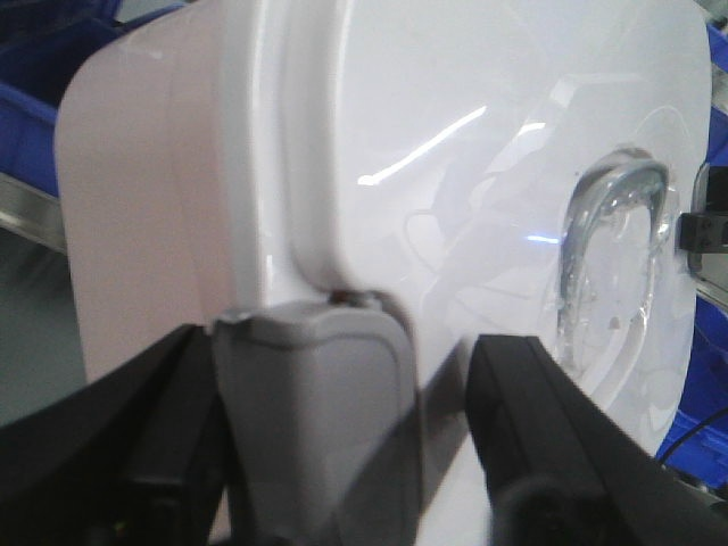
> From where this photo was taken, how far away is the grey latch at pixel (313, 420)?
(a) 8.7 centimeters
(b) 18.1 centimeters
a
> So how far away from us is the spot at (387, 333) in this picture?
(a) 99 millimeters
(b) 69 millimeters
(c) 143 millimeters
a
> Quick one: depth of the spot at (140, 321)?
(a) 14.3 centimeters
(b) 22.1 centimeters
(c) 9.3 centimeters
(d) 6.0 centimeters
a
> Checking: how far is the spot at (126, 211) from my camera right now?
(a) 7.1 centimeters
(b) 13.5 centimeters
b
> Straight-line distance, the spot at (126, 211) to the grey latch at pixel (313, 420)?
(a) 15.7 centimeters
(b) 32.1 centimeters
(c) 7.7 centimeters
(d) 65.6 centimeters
c
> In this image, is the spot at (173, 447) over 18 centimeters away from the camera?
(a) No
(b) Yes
a
